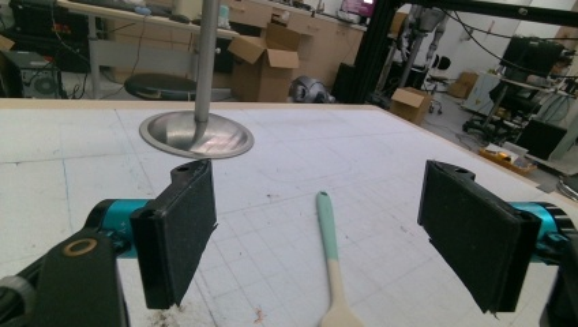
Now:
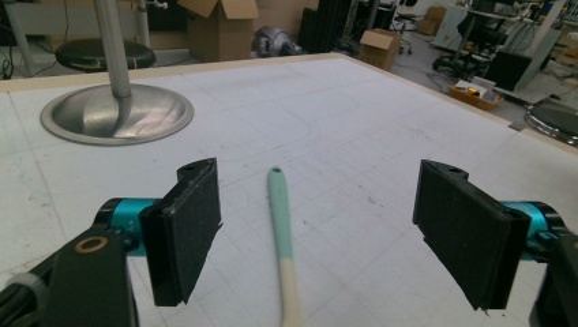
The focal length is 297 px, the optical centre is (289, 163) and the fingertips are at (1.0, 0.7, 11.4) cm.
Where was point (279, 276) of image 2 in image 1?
[327, 272]
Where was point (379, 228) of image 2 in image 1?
[410, 251]
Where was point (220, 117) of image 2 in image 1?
[274, 147]
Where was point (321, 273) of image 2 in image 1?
[360, 276]
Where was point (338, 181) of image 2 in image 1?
[375, 210]
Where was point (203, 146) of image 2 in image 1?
[263, 168]
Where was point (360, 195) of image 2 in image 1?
[394, 223]
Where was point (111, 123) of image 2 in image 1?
[189, 140]
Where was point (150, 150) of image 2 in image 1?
[222, 165]
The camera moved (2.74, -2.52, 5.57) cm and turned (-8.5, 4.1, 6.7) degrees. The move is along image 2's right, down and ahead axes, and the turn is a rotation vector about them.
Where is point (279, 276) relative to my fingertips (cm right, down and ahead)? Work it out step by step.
Match in image 1: (327, 272)
Lens distortion: small
Corrected for the turn = (327, 272) rotated by (8.5, -4.1, -6.7) degrees = (314, 220)
Disparity in y = 220 - 276 = -56 px
Pixels from centre = 220 - 163 = 57 px
Depth = (focal length * move down - pixels from centre * move ahead) / disparity = (297 * (-2.52) - 57 * 5.57) / (-56) = (-748.44 - 317.49) / (-56) = -1065.93 / (-56) = 19.0 cm
Right of the camera = (x - centre x) * depth / focal length = (279 - 289) * 19.0 / 297 = -0.6 cm
Down from the camera = (y - centre y) * depth / focal length = (276 - 163) * 19.0 / 297 = 7.2 cm
From the fingertips = (right, down, depth) - fingertips = (-0.6, 7.2, 19.0) - (1.0, 0.7, 11.4) = (-1.6, 6.5, 7.6) cm
Between the fingers? no
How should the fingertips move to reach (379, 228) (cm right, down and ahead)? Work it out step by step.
Match in image 1: (410, 251)
Lens distortion: small
Corrected for the turn = (410, 251) rotated by (8.5, -4.1, -6.7) degrees = (389, 191)
Disparity in y = 191 - 228 = -37 px
Pixels from centre = 191 - 163 = 28 px
Depth = (focal length * move down - pixels from centre * move ahead) / disparity = (297 * (-2.52) - 28 * 5.57) / (-37) = (-748.44 - 155.96) / (-37) = -904.4 / (-37) = 24.4 cm
Right of the camera = (x - centre x) * depth / focal length = (379 - 289) * 24.4 / 297 = 7.4 cm
Down from the camera = (y - centre y) * depth / focal length = (228 - 163) * 24.4 / 297 = 5.3 cm
From the fingertips = (right, down, depth) - fingertips = (7.4, 5.3, 24.4) - (1.0, 0.7, 11.4) = (6.4, 4.6, 13.0) cm
Between the fingers? no
